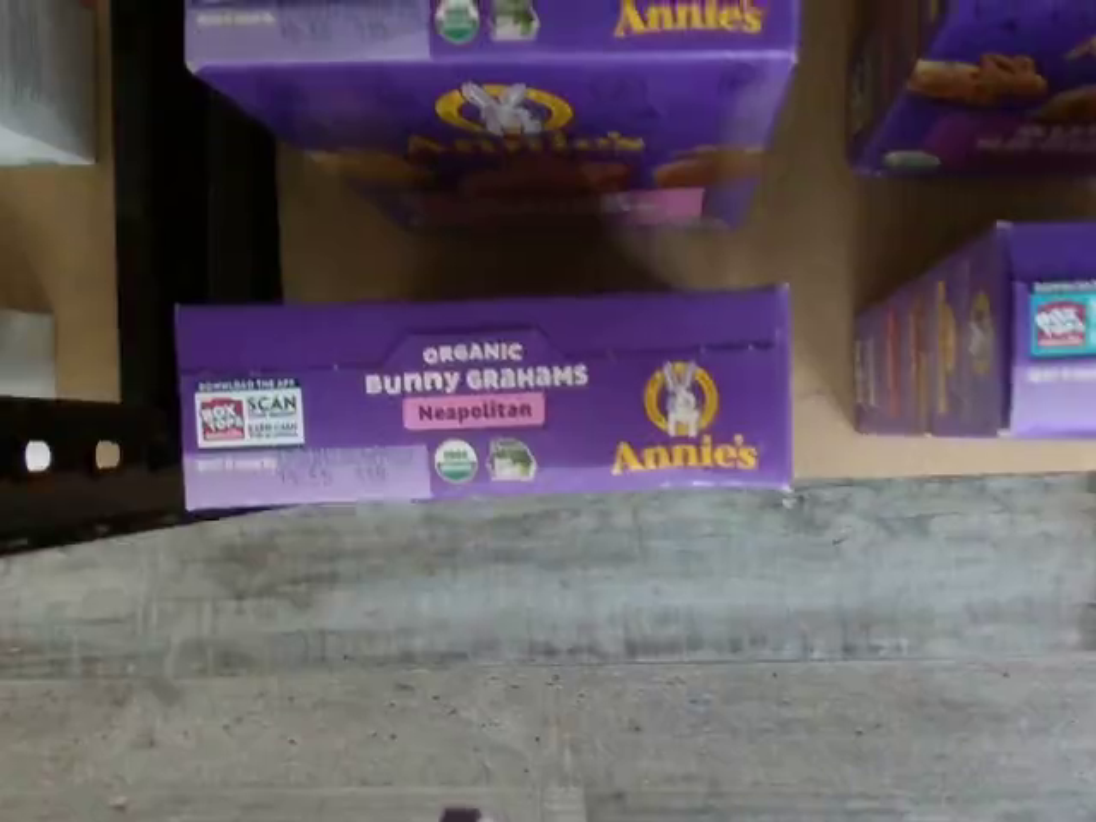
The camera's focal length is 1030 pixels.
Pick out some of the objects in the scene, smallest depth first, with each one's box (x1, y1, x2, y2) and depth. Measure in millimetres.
1. purple snack box: [855, 223, 1096, 438]; 220 mm
2. purple snack box: [176, 288, 793, 510]; 229 mm
3. purple snack box: [187, 0, 800, 228]; 264 mm
4. purple snack box: [849, 0, 1096, 175]; 312 mm
5. black metal shelf post: [0, 0, 281, 553]; 399 mm
6. white box: [0, 0, 96, 166]; 420 mm
7. white box: [0, 308, 57, 399]; 437 mm

